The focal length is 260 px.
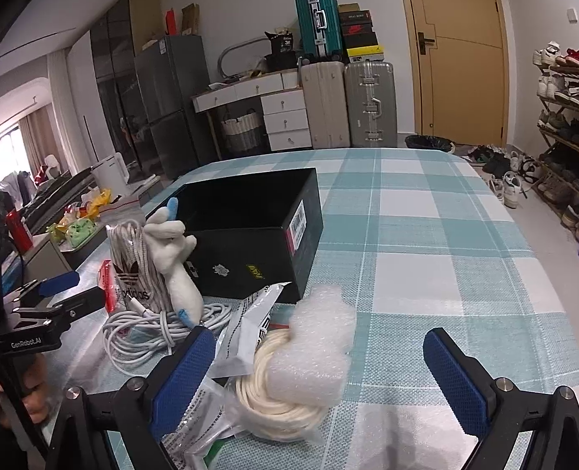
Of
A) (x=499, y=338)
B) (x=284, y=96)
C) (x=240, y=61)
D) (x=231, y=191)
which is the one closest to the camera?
(x=499, y=338)

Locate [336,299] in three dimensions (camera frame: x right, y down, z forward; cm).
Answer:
(3.0, 4.2, 16.0)

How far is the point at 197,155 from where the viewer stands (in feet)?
7.22

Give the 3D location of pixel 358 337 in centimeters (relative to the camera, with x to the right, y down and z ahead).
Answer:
(4.9, 7.3, 16.9)

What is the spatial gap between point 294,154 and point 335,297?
0.48 m

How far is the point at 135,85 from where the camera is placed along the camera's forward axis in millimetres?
1984

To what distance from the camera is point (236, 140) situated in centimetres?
204.3

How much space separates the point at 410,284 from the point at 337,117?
70.25 inches

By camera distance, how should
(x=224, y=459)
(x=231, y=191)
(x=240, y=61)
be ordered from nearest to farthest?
(x=224, y=459) → (x=231, y=191) → (x=240, y=61)

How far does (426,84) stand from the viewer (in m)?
1.69

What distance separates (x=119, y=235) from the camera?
193 mm

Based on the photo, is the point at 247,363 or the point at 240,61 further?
the point at 240,61

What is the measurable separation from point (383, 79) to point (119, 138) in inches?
112.73

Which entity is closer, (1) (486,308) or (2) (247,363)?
(2) (247,363)

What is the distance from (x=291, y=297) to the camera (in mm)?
204

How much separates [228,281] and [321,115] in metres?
1.81

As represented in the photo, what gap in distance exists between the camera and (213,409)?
0.414ft

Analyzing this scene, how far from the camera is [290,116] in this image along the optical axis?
182.6 centimetres

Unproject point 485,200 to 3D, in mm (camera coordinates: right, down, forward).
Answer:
(273, -56, 283)

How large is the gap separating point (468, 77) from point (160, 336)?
2527mm

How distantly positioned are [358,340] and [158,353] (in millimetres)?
168

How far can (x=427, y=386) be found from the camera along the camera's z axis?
0.12 m

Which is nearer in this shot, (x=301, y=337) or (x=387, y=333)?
(x=301, y=337)
